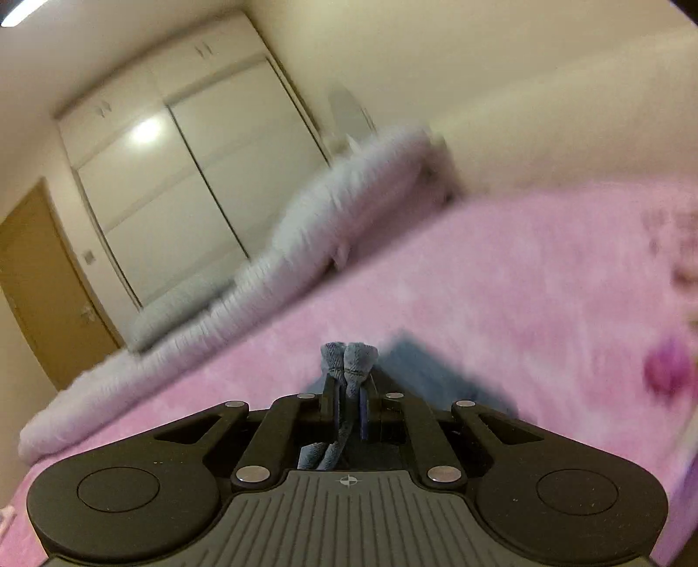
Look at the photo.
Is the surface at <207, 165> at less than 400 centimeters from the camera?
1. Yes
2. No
1
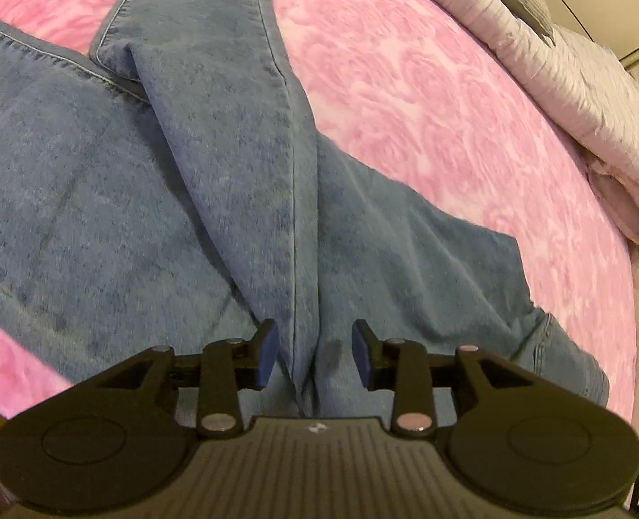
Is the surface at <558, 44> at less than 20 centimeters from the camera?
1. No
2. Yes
1
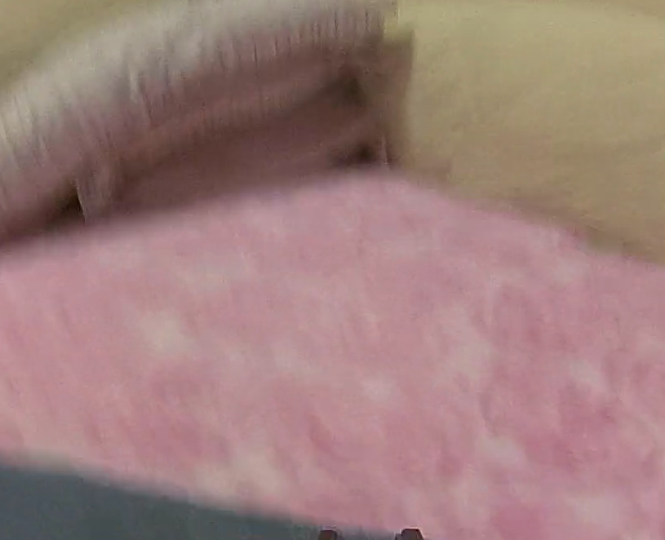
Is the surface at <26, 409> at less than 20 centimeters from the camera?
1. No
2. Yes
1
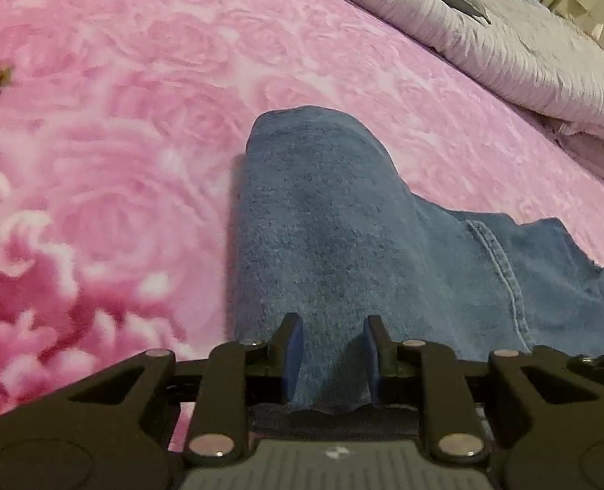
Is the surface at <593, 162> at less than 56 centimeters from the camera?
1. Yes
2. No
2
